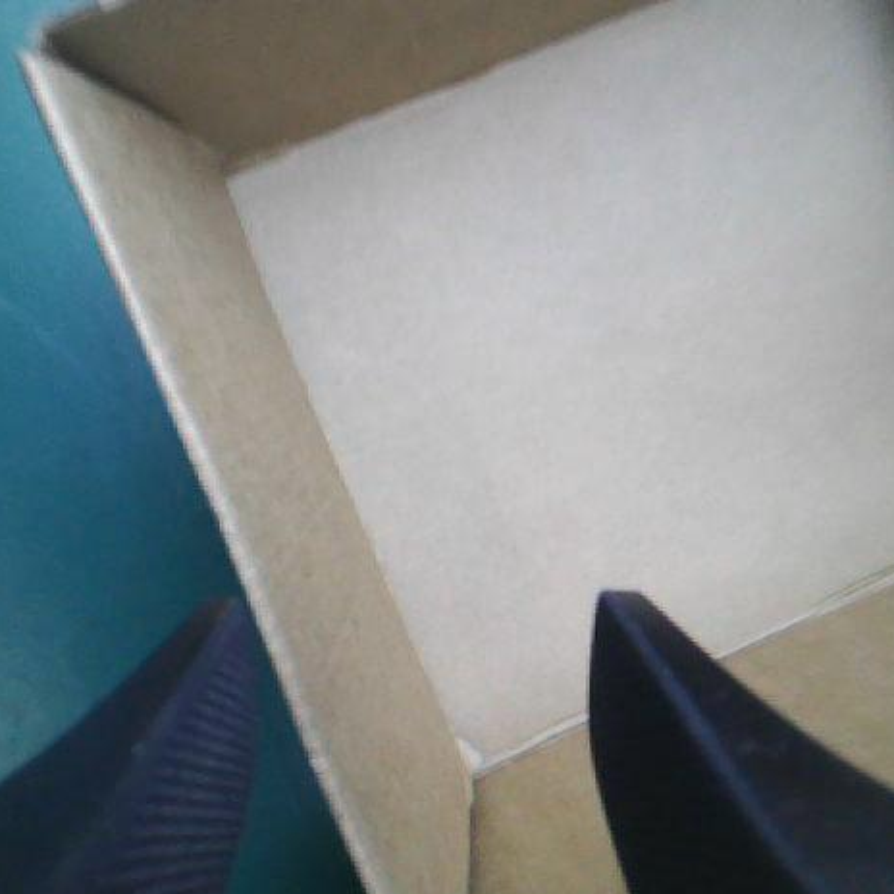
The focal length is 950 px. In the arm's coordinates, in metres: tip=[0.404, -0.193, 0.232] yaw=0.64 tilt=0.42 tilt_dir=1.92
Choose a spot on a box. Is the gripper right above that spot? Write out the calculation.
Box: at (532, 307)
Spot straight below the gripper: (359, 551)
Offset right in the image ≈ 0.049 m
Offset up in the image ≈ 0.064 m
Image right, in the arm's axes = (cos(yaw), sin(yaw)) = (cos(0.64), sin(0.64)) = (0.802, 0.597)
Image up, in the arm's axes = (-sin(yaw), cos(yaw)) = (-0.597, 0.802)
Move = offset right × image right + offset up × image up = 0.049 × (0.802, 0.597) + 0.064 × (-0.597, 0.802) = (0.001, 0.081) m
Goal = tip + move = (0.404, -0.193) + (0.001, 0.081) = (0.405, -0.112) m
Length of the move = √(0.001² + 0.081²) = 0.081 m
Lined up (within 0.02 m)? 0.081 ≥ 0.02, so no
